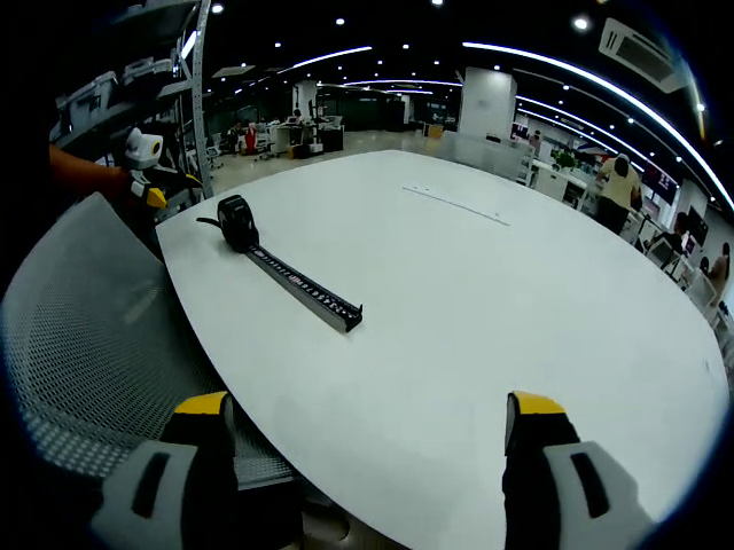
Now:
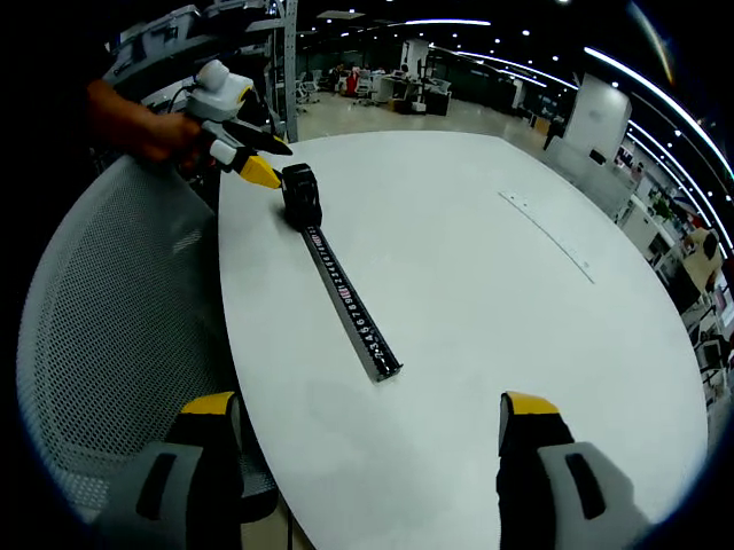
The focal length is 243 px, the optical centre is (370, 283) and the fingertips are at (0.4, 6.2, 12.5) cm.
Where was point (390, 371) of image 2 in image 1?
[354, 318]
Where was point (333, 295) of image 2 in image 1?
[286, 285]
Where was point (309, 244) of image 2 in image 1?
[253, 259]
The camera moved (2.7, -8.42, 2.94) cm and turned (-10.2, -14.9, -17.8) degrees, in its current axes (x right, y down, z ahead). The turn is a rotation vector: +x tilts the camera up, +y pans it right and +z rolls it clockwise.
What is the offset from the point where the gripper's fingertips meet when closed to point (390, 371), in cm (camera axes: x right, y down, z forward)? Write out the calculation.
Same point in image 1: (354, 318)
Lens distortion: small
With the camera's turn undone = (354, 318) rotated by (10.2, 14.9, 17.8) degrees = (413, 278)
Shift in y = 278 - 371 = -93 px
Pixels from centre = 278 - 283 = -5 px
Depth = (focal length * move down - pixels from centre * move ahead) / shift = (243 * (-8.42) - (-5) * 2.94) / (-93) = (-2046.06 - (-14.7)) / (-93) = -2031.36 / (-93) = 21.8 cm
Right of the camera: about 1.9 cm
Down from the camera: about 8.3 cm
From the fingertips = (right, down, depth) - fingertips = (1.9, 8.3, 21.8) - (0.4, 6.2, 12.5) = (1.5, 2.1, 9.3) cm
Between the fingers? no
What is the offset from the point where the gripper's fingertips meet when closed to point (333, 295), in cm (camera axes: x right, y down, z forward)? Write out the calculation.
Same point in image 1: (286, 285)
Lens distortion: small
With the camera's turn undone = (286, 285) rotated by (10.2, 14.9, 17.8) degrees = (360, 227)
Shift in y = 227 - 295 = -68 px
Pixels from centre = 227 - 283 = -56 px
Depth = (focal length * move down - pixels from centre * move ahead) / shift = (243 * (-8.42) - (-56) * 2.94) / (-68) = (-2046.06 - (-164.64)) / (-68) = -1881.42 / (-68) = 27.7 cm
Right of the camera = (x - centre x) * depth / focal length = (333 - 370) * 27.7 / 243 = -4.2 cm
Down from the camera = (y - centre y) * depth / focal length = (295 - 283) * 27.7 / 243 = 1.4 cm
From the fingertips = (right, down, depth) - fingertips = (-4.2, 1.4, 27.7) - (0.4, 6.2, 12.5) = (-4.6, -4.8, 15.2) cm
Between the fingers? no
